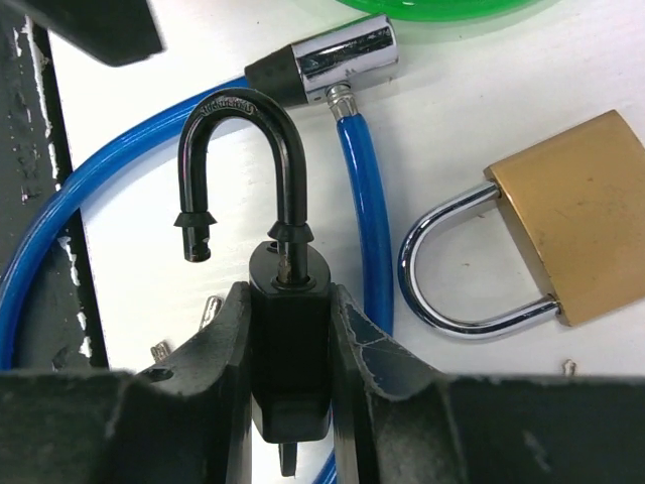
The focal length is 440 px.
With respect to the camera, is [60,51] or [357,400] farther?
[60,51]

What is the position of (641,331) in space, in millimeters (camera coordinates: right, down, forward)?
(122, 34, 171)

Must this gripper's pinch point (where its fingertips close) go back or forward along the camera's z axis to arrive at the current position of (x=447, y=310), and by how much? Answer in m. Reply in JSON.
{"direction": "forward", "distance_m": 0.029}

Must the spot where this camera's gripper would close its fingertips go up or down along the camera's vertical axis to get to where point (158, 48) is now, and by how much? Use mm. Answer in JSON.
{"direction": "up", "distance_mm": 59}

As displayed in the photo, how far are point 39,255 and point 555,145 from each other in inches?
8.63

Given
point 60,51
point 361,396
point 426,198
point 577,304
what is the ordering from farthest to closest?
1. point 60,51
2. point 426,198
3. point 577,304
4. point 361,396

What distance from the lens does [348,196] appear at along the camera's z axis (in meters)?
0.186

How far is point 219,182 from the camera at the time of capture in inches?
7.54

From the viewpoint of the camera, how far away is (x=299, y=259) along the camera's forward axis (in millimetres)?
121

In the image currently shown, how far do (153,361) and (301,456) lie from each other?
0.075 metres

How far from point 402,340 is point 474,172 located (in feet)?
0.244

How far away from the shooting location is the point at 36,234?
0.609 feet

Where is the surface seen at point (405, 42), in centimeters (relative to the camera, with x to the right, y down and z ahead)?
(3.6, -8.6, 18.9)

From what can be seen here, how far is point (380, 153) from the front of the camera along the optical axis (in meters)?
0.186

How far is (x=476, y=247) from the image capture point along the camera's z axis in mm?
179

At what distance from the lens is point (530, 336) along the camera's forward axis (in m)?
0.175

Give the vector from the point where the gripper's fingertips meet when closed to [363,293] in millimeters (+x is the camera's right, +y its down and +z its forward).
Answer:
(25, 4, 27)

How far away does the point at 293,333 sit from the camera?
120 millimetres

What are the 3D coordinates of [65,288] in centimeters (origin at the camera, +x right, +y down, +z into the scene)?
(-11.8, 2.2, 19.3)

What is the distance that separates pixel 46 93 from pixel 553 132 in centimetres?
23.0

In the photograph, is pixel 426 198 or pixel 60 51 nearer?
pixel 426 198

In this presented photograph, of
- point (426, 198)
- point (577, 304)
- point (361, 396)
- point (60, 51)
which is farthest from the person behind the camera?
point (60, 51)

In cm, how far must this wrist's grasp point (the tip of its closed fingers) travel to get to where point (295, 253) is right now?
3.3

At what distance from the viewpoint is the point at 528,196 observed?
0.537ft

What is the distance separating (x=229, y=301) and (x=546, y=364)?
12.8 centimetres

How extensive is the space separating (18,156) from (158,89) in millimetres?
76
